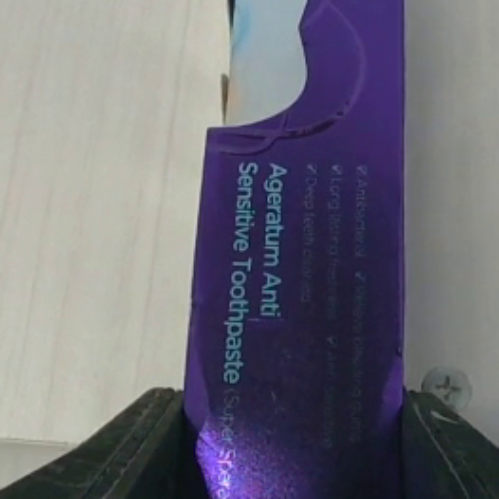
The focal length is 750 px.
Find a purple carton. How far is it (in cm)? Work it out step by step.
Pixel: (293, 351)
Edge pixels: (200, 204), (401, 207)
Size in pixels = sqrt((401 - 200)^2 + (207 - 204)^2) = 201 px
True size ≈ 3.9 cm
Depth = focal length * true size / size in pixels = 750 * 3.9 / 201 = 14.6 cm
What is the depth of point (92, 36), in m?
0.21
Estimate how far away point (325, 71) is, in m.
0.15
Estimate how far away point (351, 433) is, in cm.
12.9
